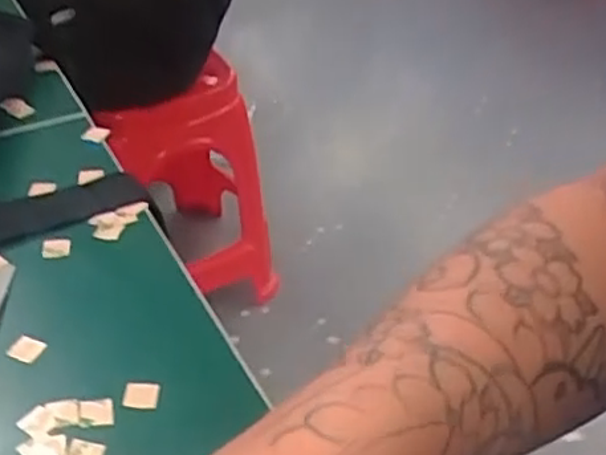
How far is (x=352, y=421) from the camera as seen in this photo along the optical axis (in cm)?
25.9

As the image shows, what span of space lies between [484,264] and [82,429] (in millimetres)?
189

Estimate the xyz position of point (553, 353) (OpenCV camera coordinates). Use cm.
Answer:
(9.2, 4.8, 31.7)

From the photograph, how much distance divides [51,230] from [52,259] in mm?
25

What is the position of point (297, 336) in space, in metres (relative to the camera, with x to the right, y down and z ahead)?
(-0.010, 0.203, 1.527)

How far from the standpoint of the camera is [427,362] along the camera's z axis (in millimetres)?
290

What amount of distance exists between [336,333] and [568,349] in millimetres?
1225

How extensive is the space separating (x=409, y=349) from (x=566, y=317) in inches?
2.81

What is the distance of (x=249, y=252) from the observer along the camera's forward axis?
149.9 centimetres

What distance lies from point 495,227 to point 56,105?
1.282ft

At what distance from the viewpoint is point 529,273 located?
0.33 m

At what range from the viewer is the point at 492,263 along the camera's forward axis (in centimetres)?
33.2

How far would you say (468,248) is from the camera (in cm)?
35.3

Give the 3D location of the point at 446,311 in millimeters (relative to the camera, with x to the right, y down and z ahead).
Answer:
(52, 32, 314)

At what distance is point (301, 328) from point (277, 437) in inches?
51.69

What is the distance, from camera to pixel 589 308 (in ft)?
1.08

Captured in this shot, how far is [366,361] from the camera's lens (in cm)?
29.3

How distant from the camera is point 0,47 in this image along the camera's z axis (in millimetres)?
610
